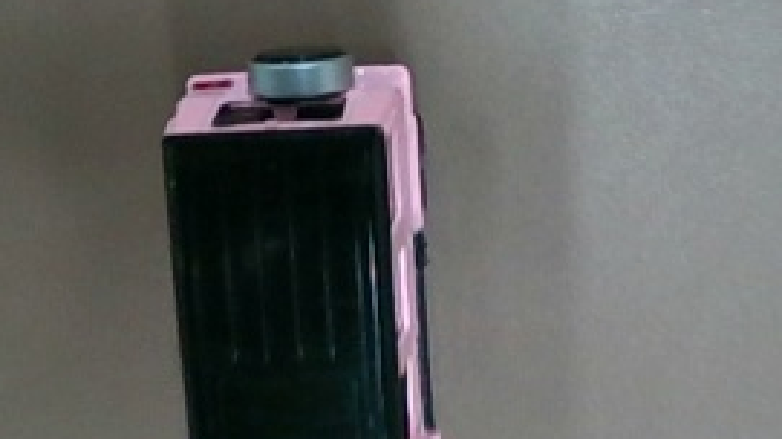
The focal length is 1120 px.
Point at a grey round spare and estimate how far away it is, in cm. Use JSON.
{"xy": [298, 67], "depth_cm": 22.1}
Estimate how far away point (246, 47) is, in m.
0.26
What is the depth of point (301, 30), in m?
0.26
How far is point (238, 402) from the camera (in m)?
0.22
